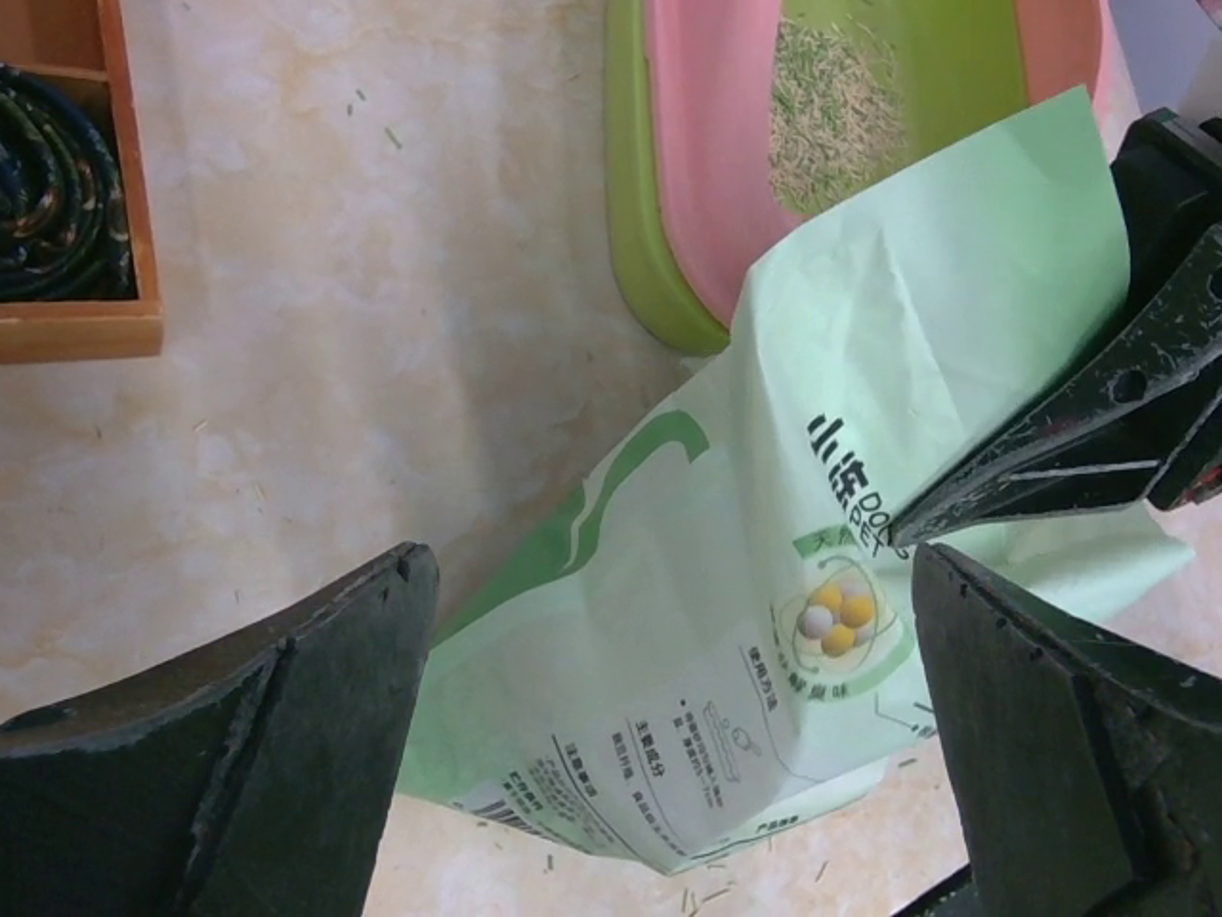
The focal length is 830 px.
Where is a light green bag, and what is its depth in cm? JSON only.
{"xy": [673, 702], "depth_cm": 24.2}
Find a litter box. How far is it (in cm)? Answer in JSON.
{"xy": [965, 62], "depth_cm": 56.0}
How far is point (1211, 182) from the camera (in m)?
0.193
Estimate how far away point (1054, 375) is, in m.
0.219
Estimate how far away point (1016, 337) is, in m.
0.211
